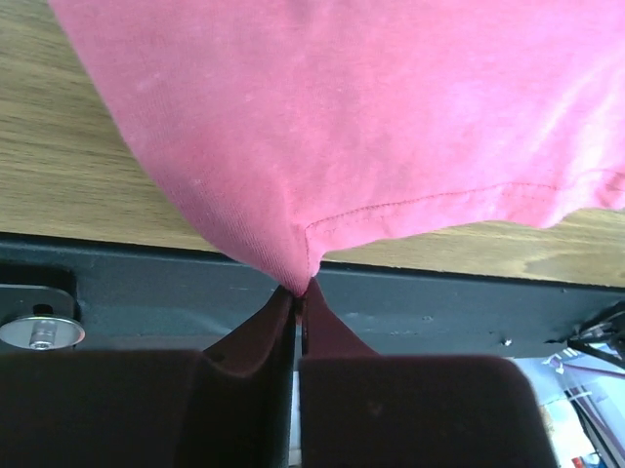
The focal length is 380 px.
What's the camera depth reading for the spot at (386, 201)? Round it.

The range from the camera to the spot at (386, 201) is 15 centimeters.

does the spot at (551, 215) exceed 7 centimeters in distance from the camera

yes

Estimate how far the spot at (531, 175) lies from the spot at (284, 442) in the physical scene. Round it.

The spot at (284, 442) and the spot at (531, 175) are 13 centimeters apart.

How far into the scene is the spot at (531, 175), counting from the camera? Round it.

The depth of the spot at (531, 175) is 15 centimeters.

